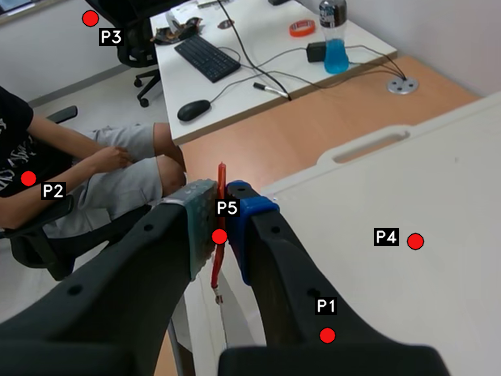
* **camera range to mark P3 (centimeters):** 258.5
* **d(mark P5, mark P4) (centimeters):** 26.3
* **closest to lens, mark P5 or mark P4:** mark P5
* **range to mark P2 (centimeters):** 89.5
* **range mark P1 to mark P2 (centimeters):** 106.1
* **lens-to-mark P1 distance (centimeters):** 5.6
